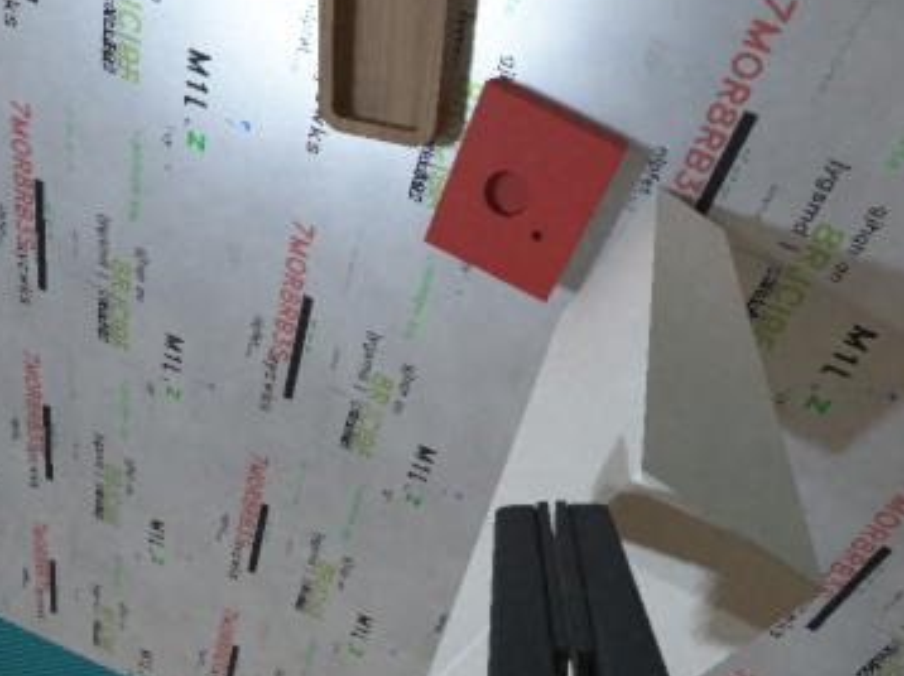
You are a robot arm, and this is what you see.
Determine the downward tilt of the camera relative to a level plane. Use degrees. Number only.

58

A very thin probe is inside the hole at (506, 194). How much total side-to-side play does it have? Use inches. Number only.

0.8

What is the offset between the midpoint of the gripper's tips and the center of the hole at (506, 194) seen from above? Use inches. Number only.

1.9

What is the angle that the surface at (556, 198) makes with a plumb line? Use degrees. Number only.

90

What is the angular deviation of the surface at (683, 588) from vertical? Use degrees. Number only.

90

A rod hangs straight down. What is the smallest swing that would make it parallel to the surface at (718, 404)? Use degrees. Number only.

0

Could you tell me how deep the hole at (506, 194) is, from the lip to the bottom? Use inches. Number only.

0.3

